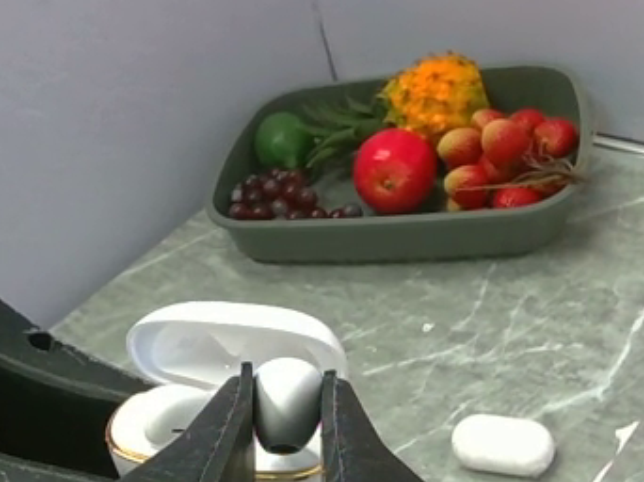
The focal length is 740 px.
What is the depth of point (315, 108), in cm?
81.6
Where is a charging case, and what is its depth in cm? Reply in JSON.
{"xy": [185, 347], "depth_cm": 17.6}
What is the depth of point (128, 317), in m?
0.717
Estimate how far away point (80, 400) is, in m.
0.192
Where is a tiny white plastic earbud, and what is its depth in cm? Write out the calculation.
Pixel: (287, 383)
Edges: (288, 358), (288, 452)
Size in pixels = 452 − 358 = 94 px
Real size ≈ 1.9 cm
Depth = focal length × real size / size in pixels = 740 × 1.9 / 94 = 15.0 cm
